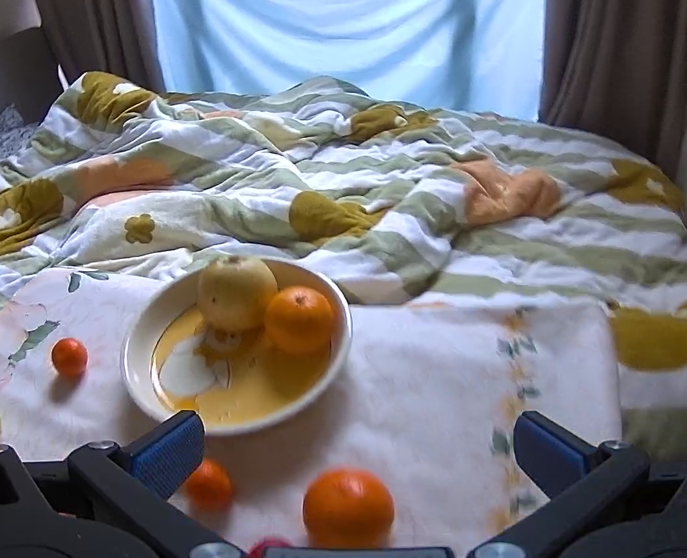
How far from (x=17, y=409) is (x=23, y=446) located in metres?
0.047

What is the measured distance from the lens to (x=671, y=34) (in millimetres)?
968

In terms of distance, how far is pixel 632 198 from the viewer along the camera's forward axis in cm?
90.0

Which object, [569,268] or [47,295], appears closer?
[47,295]

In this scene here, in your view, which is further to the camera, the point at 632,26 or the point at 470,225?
the point at 632,26

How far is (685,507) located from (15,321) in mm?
599

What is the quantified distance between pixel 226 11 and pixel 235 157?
79.7 cm

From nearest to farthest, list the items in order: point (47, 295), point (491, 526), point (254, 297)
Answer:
point (491, 526), point (254, 297), point (47, 295)

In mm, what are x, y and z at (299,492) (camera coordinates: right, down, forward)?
(-32, 150, 317)

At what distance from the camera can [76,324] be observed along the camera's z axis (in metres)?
0.460

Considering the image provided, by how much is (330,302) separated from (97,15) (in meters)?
1.516

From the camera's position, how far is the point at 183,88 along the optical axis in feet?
5.374

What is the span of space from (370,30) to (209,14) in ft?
1.882

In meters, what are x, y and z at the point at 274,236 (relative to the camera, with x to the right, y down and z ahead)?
(-0.121, -0.076, 0.854)

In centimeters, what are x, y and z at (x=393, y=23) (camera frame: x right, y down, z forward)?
(15.1, -80.5, 136.9)

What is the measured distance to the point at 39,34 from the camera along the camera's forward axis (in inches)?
53.80

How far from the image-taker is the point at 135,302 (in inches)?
18.91

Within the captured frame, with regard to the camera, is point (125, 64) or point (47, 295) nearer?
point (47, 295)

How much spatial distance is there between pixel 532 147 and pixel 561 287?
20.51 inches

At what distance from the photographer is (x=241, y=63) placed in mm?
1565

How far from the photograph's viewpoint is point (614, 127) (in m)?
1.221

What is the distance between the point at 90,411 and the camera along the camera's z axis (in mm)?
375

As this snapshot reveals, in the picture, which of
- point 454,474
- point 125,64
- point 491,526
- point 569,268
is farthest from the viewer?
point 125,64
